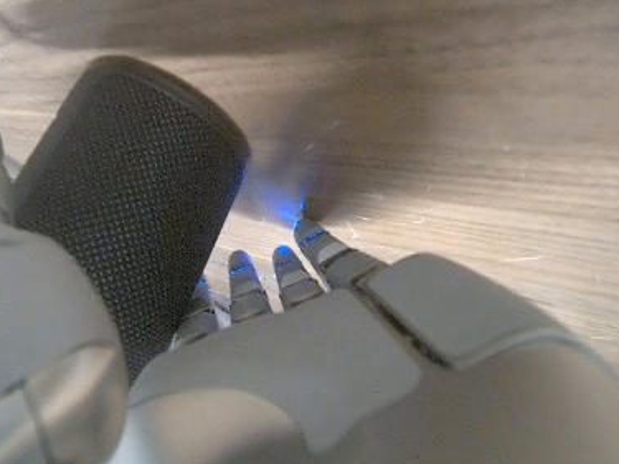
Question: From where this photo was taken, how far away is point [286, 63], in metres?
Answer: Roughly 0.107 m.

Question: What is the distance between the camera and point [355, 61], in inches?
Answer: Roughly 4.0 in.

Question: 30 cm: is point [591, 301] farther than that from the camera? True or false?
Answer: False.

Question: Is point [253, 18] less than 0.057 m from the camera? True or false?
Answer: False.

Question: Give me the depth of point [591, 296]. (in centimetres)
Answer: Roughly 18.1 cm.

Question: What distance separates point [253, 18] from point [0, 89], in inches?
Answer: Roughly 7.4 in.

